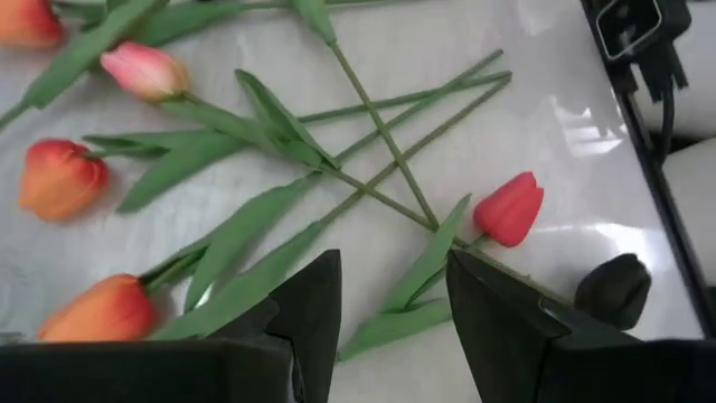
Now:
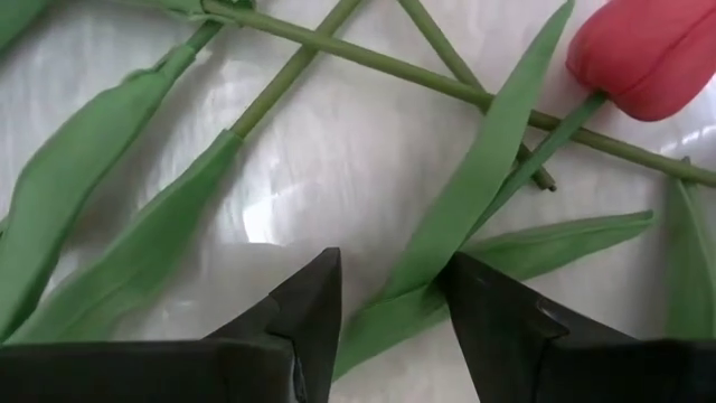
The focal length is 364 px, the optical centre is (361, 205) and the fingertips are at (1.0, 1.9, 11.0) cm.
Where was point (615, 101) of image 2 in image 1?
[493, 237]
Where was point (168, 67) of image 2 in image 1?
[294, 187]
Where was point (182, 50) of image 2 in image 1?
[302, 181]
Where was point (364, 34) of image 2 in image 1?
[387, 189]
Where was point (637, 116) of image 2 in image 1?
[503, 245]
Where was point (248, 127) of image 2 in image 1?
[327, 224]
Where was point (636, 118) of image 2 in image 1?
[503, 245]
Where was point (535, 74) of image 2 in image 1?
[456, 218]
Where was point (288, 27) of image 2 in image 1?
[352, 180]
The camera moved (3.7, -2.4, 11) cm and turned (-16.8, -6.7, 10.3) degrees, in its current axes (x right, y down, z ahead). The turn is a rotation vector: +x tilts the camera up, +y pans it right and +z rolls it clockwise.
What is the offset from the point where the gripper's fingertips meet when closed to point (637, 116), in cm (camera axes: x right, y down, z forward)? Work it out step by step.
In image 1: (503, 245)
Lens distortion: small
With the camera's turn undone = (503, 245) rotated by (16.8, 6.7, -10.3) degrees = (554, 105)
Disparity in x = 554 - 637 = -83 px
Pixels from centre = 554 - 361 = 193 px
Depth = (focal length × move right - pixels from centre × move ahead) / disparity = (364 × 3.7 - 193 × 11) / (-83) = (1346.8 - 2123) / (-83) = -776.2 / (-83) = 9.4 cm
Right of the camera = (x - centre x) × depth / focal length = (637 - 361) × 9.4 / 364 = 7.1 cm
Down from the camera = (y - centre y) × depth / focal length = (116 - 205) × 9.4 / 364 = -2.3 cm
Offset = (right, down, depth) - fingertips = (7.1, -2.3, 9.4) - (1.0, 1.9, 11.0) = (6.1, -4.2, -1.6) cm
Between the fingers? no
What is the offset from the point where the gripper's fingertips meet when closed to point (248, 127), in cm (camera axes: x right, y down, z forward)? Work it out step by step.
In image 1: (327, 224)
Lens distortion: small
With the camera's turn undone = (327, 224) rotated by (16.8, 6.7, -10.3) degrees = (364, 118)
Disparity in x = 364 - 248 = 116 px
Pixels from centre = 364 - 361 = 3 px
Depth = (focal length × move right - pixels from centre × move ahead) / disparity = (364 × 3.7 - 3 × 11) / 116 = (1346.8 - 33) / 116 = 1313.8 / 116 = 11.3 cm
Right of the camera = (x - centre x) × depth / focal length = (248 - 361) × 11.3 / 364 = -3.5 cm
Down from the camera = (y - centre y) × depth / focal length = (127 - 205) × 11.3 / 364 = -2.4 cm
Offset = (right, down, depth) - fingertips = (-3.5, -2.4, 11.3) - (1.0, 1.9, 11.0) = (-4.5, -4.3, 0.3) cm
Between the fingers? no
